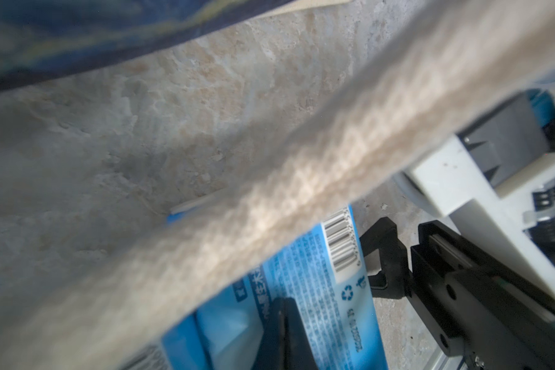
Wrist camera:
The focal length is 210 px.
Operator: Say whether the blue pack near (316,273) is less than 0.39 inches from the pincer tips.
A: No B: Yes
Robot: A
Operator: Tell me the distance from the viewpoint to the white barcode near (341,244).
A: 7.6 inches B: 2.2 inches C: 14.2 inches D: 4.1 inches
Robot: D
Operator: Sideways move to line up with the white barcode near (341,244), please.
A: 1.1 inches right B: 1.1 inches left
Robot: A
